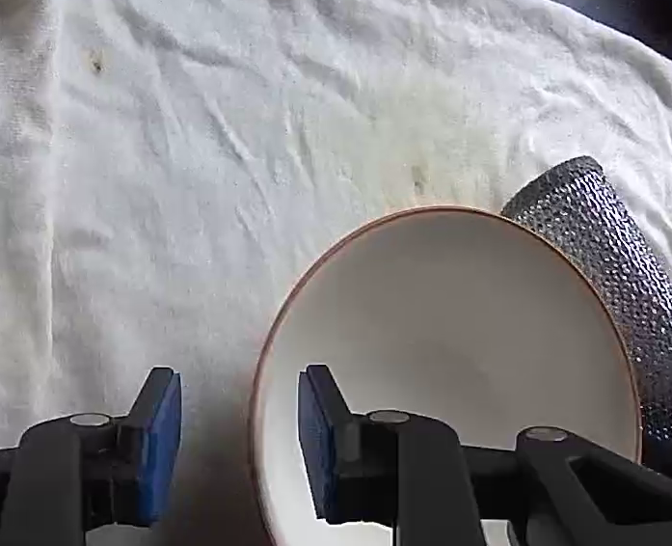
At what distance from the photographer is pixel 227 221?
0.233 m

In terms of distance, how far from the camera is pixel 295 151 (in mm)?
249

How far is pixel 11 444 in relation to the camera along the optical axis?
0.185 metres

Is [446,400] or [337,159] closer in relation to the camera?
[446,400]

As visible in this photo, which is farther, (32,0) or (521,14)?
(521,14)

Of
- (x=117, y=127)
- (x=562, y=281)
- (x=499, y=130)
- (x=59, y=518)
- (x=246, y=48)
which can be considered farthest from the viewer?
(x=499, y=130)

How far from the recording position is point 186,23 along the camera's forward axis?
246 millimetres

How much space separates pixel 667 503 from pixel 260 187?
0.599 feet

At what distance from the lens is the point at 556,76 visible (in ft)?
1.004

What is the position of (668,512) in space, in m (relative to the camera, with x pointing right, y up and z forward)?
(0.042, -0.030, 0.081)

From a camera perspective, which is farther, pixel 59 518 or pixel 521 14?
pixel 521 14

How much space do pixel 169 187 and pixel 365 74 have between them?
0.298 ft

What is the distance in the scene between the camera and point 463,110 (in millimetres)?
280

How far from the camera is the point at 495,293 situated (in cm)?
19.7

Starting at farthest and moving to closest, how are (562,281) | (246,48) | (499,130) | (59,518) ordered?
1. (499,130)
2. (246,48)
3. (562,281)
4. (59,518)

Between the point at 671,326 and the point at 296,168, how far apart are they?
0.136 meters

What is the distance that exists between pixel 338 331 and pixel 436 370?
32 mm

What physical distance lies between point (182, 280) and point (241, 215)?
0.030m

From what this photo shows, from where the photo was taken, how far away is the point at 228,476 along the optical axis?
212 mm

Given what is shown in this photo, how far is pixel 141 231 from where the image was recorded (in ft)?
0.720

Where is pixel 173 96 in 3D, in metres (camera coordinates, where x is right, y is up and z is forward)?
(-0.055, 0.060, 0.237)

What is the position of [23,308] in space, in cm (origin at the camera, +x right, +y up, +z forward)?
(-9.0, -1.1, 19.5)

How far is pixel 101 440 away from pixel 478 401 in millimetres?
125
